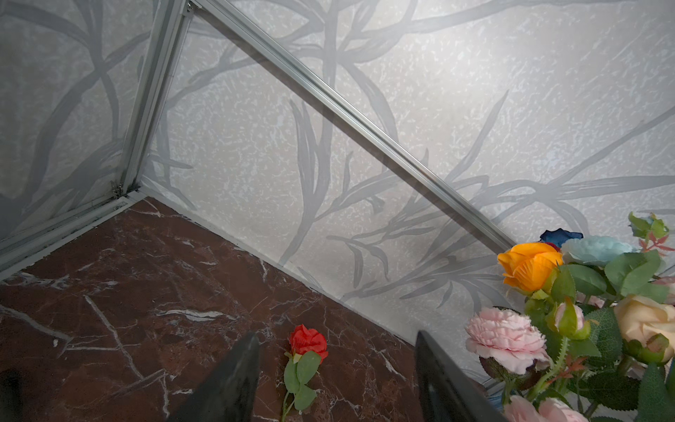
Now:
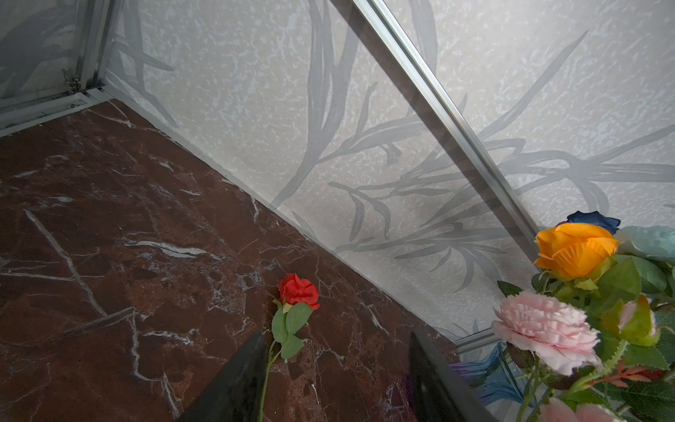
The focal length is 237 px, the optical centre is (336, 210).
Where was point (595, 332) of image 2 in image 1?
[535, 333]
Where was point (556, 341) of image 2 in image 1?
[507, 345]
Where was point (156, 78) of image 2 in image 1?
[180, 175]
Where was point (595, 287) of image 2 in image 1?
[546, 296]
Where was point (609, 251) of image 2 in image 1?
[555, 263]
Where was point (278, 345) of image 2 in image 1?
[291, 396]
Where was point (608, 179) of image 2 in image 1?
[574, 197]
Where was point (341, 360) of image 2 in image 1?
[356, 409]
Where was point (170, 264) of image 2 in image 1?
[193, 328]
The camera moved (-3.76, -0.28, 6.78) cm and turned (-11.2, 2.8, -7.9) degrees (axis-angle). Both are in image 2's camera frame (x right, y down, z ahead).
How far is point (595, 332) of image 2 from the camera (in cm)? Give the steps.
In image 1: (535, 333)
Lens distortion: small, but non-square pixels can throw off triangulation
Depth by eye ≈ 18.7 cm
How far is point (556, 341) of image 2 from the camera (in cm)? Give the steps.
In image 1: (507, 345)
Lens distortion: small, but non-square pixels can throw off triangulation
Depth by eye ≈ 18.8 cm
